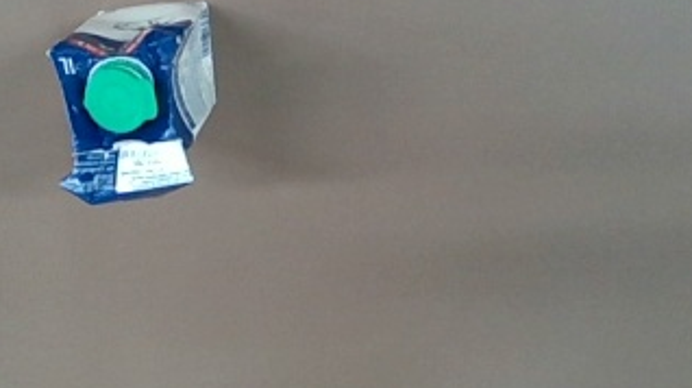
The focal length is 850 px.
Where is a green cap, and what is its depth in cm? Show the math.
Location: (118, 97)
Edges: (111, 57), (126, 132)
Size in the image = sqrt((126 - 111)**2 + (132 - 57)**2) = 76 px
True size ~ 3.5 cm
Distance = focal length * true size / size in the image = 850 * 3.5 / 76 = 39.1 cm
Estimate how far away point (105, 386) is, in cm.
63.5
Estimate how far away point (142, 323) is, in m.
0.622
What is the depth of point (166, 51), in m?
0.391
